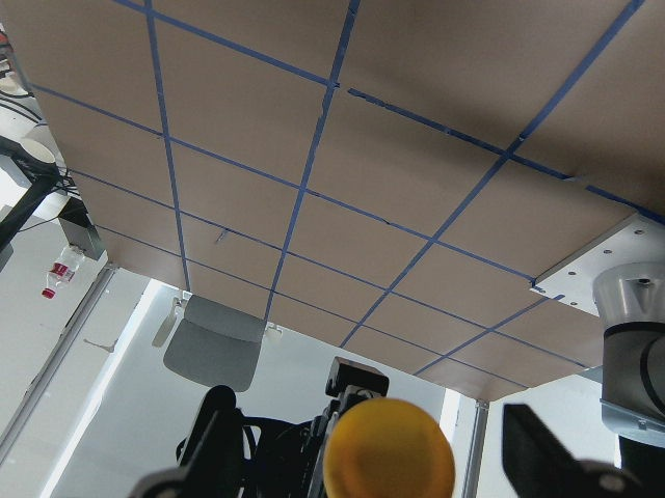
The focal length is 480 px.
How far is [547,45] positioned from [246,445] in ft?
1.510

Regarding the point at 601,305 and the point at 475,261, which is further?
the point at 475,261

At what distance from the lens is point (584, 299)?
829 mm

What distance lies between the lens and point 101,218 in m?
1.158

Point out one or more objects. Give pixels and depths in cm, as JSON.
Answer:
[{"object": "cap", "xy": [391, 452], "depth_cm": 13.8}]

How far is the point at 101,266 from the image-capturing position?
1.446 meters

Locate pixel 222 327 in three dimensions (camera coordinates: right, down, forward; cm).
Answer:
(-50.1, 35.1, 216.6)

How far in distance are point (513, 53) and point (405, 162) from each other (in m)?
0.219

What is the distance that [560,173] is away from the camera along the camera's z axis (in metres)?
0.619

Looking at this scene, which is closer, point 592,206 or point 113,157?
point 592,206

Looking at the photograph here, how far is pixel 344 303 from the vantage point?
3.836ft

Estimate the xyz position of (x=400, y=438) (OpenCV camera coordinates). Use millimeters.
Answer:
(19, 55, 141)

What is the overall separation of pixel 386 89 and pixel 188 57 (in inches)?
10.42

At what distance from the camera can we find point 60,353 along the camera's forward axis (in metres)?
1.258

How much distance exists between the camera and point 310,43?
560mm

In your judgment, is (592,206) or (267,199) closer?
(592,206)

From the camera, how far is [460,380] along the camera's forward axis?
4.567ft

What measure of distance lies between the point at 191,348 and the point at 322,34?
185.7 cm
